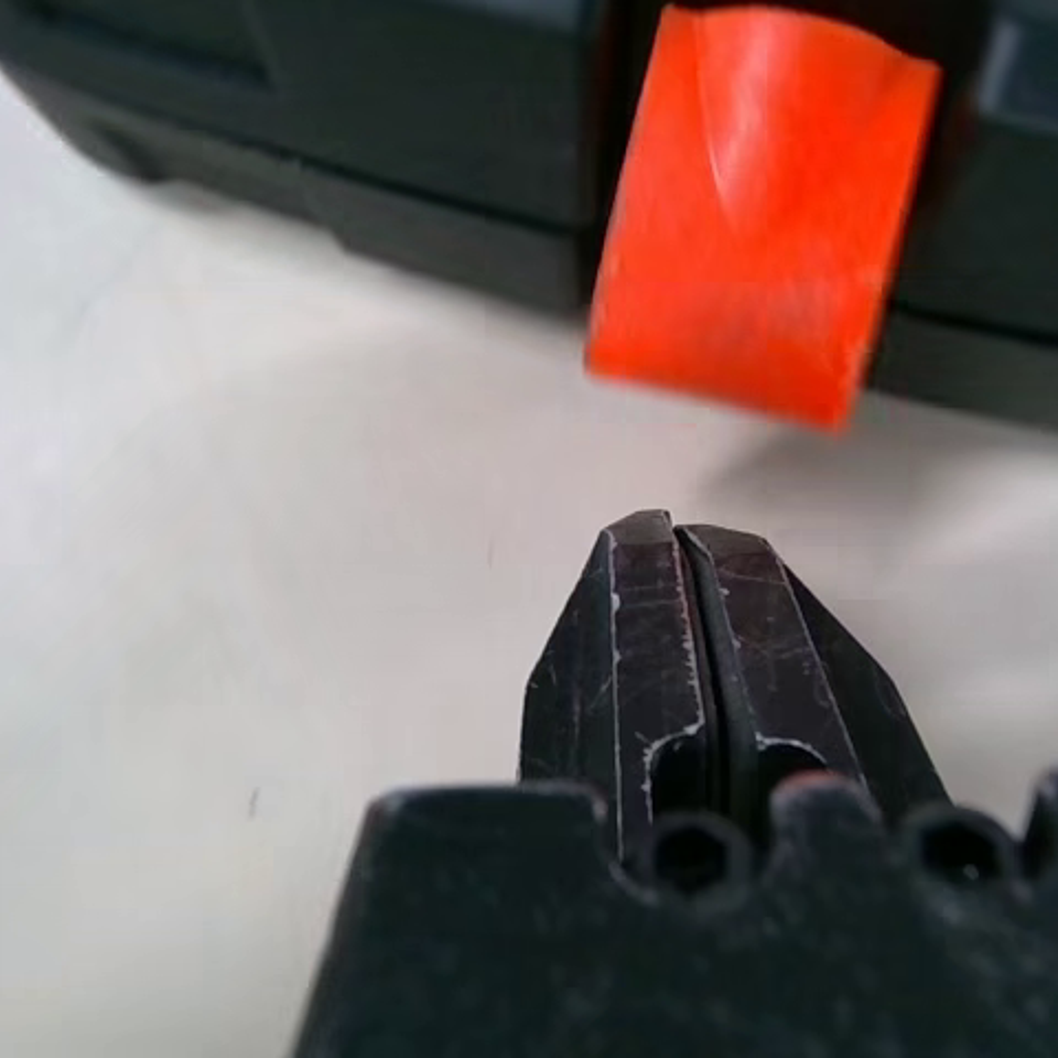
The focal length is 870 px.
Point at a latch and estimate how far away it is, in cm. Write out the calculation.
Location: (759, 210)
Edges: (621, 175), (900, 241)
Span in the image = sqrt((900 - 621)**2 + (241 - 175)**2) = 287 px
True span ~ 2.7 cm
Depth = focal length * true span / span in the image = 870 * 2.7 / 287 = 8.2 cm
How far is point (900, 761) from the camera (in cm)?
6.6
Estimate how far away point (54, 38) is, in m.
0.102
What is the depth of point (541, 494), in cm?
12.9
